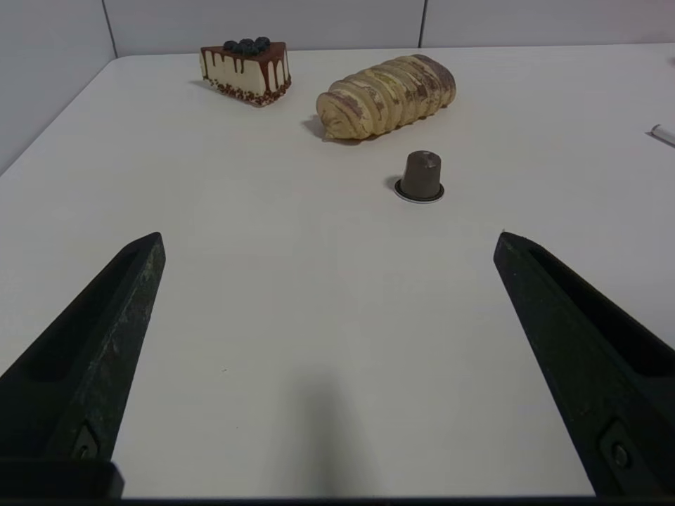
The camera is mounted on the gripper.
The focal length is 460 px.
Find the distance between the point at 627,218 and the camera. (in cm)
about 34.5 cm

Camera distance of the point at 627,177 (cm)?
about 38.6 cm

The point at 627,177 from the point at 30,83, distance (cm)?
about 54.8 cm

How much distance separates the camera from the point at 30,83 (cm)?
about 41.8 cm

How far away from the viewer does the point at 427,21 sit (cm)?
about 60.8 cm

Depth comparison between the point at 498,320 and the point at 463,417: which is farther?
the point at 498,320

What's the range from the camera to the point at 235,449 (cm)?
about 21.0 cm

